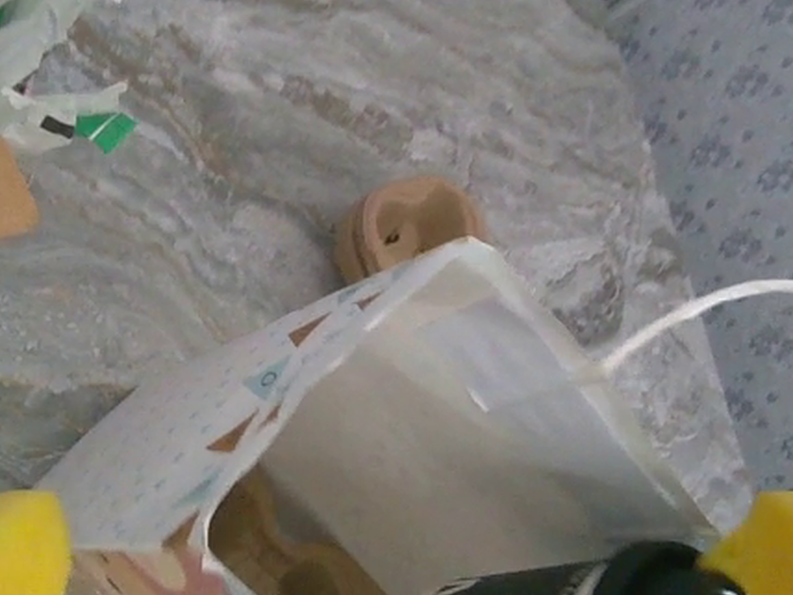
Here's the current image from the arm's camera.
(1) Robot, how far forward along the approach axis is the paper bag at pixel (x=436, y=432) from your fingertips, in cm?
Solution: 16.3 cm
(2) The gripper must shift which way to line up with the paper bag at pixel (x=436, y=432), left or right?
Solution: Right
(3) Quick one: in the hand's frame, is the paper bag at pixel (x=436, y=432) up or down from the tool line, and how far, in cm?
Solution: Down by 11.6 cm
